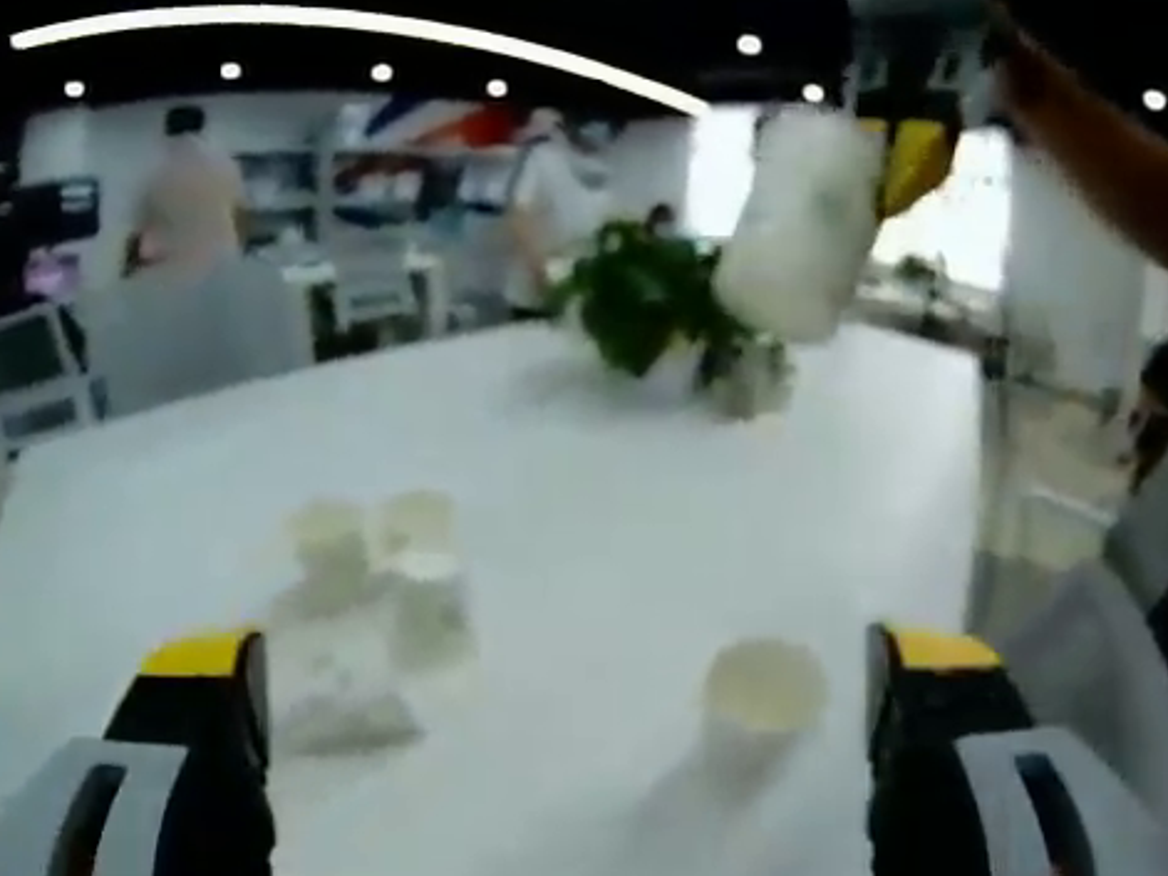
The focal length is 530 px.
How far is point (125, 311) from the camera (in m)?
0.787
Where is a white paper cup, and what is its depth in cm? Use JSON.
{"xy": [765, 691], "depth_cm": 24.0}
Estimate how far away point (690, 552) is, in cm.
50.7
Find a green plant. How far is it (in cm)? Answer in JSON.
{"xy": [643, 284], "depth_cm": 76.7}
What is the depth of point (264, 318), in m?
1.013
